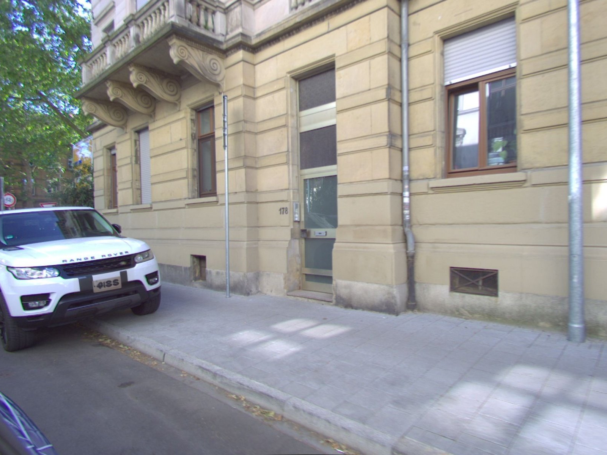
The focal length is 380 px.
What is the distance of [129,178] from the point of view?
35.5ft

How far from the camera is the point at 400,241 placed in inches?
219

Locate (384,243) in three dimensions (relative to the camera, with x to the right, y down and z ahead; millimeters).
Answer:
(1195, 226, 5525)

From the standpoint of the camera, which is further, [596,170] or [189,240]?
[189,240]

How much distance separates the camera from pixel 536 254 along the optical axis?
14.9 ft

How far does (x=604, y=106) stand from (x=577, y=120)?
28 centimetres

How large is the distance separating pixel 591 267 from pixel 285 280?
4445 mm

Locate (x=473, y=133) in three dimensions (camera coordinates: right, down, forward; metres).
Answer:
(2.47, -1.33, 5.43)

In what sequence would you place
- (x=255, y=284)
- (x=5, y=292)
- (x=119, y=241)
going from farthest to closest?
(x=255, y=284)
(x=119, y=241)
(x=5, y=292)

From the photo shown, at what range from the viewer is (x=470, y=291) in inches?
206

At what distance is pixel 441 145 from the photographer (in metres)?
5.45

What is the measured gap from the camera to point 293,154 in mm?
6943

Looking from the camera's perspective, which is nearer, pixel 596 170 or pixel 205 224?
pixel 596 170

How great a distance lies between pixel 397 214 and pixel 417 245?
0.54 m

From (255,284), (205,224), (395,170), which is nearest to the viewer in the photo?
(395,170)

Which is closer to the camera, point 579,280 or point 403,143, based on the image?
point 579,280

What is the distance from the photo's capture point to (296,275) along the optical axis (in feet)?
22.9

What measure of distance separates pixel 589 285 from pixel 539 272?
0.57 meters

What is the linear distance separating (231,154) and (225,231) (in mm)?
1495

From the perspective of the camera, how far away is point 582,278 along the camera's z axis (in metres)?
4.00

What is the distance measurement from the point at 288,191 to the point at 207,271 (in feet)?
8.28

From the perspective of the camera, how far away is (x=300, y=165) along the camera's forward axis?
705cm

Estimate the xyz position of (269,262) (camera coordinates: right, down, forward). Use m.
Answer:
(-0.64, 0.63, 7.09)
